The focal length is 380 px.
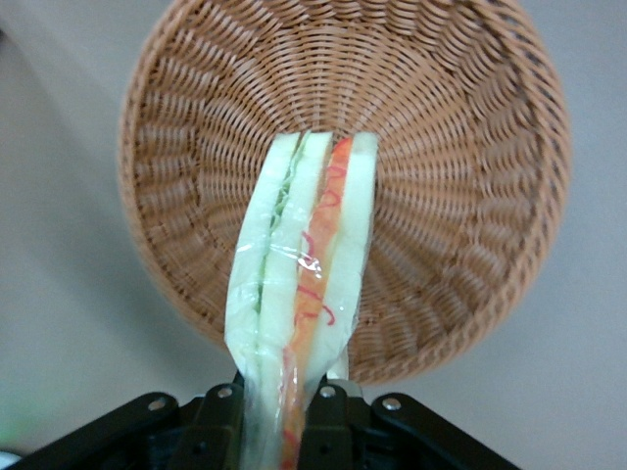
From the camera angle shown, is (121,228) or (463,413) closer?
(463,413)

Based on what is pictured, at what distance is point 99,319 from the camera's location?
1.240ft

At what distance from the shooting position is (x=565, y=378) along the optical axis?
0.978 feet

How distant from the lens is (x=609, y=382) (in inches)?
11.49

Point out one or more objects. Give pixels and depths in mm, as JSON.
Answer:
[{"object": "wrapped sandwich", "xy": [305, 283], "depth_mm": 133}, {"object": "reddish-brown wicker basket", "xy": [442, 127], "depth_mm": 259}]

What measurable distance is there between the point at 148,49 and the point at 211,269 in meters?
0.164

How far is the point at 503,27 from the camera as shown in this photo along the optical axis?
0.673 feet

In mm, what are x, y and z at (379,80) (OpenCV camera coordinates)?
(44, -109, 260)

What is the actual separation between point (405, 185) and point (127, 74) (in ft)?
0.792

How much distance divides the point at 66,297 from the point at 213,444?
37.1 cm

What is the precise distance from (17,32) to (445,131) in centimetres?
35.9

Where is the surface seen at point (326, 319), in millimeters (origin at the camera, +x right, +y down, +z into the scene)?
(4, 27, 129)

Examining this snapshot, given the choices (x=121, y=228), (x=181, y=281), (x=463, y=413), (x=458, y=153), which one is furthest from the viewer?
(x=121, y=228)

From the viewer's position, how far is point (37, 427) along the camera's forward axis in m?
0.433

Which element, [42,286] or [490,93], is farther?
[42,286]

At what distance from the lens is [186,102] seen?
0.923ft

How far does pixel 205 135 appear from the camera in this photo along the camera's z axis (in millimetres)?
300

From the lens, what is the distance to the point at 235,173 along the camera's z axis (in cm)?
29.8
